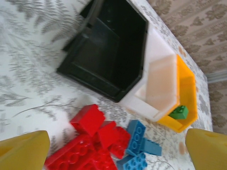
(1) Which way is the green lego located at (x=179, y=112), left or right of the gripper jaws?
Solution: Looks like right.
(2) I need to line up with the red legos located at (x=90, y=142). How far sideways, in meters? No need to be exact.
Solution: 0.04 meters to the left or so.
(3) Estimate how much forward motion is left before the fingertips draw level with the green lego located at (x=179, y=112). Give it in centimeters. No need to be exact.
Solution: 21 centimeters or so.
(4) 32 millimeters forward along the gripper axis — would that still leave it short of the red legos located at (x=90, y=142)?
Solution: Yes
